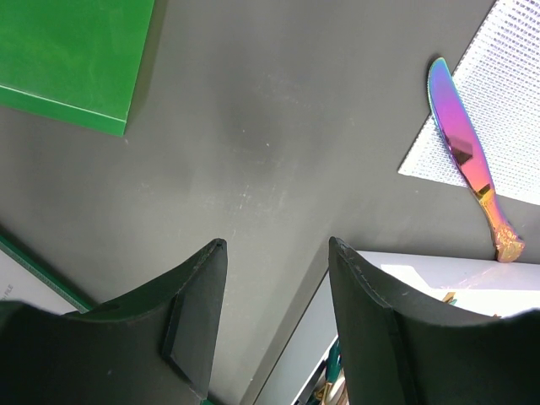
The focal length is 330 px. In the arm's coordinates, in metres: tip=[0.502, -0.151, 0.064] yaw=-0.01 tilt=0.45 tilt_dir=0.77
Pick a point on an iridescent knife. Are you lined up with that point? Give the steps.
Iridescent knife: pixel (461, 143)
Spot straight below the gripper: (253, 200)
Offset right in the image ≈ 0.129 m
Offset up in the image ≈ 0.019 m
Image right, in the arm's axes = (cos(yaw), sin(yaw)) = (cos(-0.01), sin(-0.01)) = (1.000, -0.010)
Image up, in the arm's axes = (-sin(yaw), cos(yaw)) = (0.010, 1.000)
Move = offset right × image right + offset up × image up = 0.129 × (1.000, -0.010) + 0.019 × (0.010, 1.000) = (0.129, 0.018) m
Goal = tip + move = (0.502, -0.151) + (0.129, 0.018) = (0.631, -0.133) m
Distance to move = √(0.129² + 0.018²) = 0.130 m
Lined up (within 0.02 m)? 0.130 ≥ 0.02, so no
